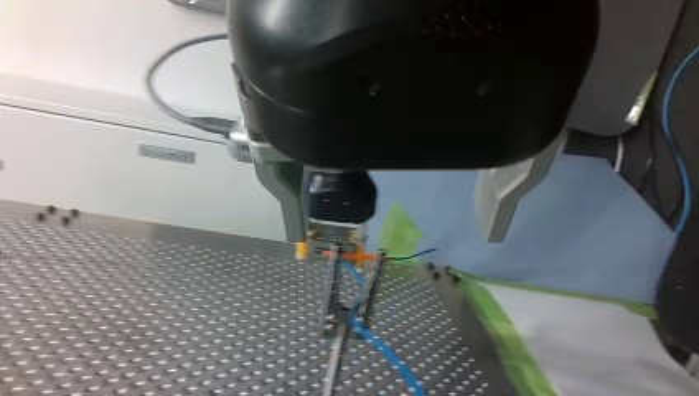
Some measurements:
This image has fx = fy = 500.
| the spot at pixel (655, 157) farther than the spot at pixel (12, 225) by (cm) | 50.1 |
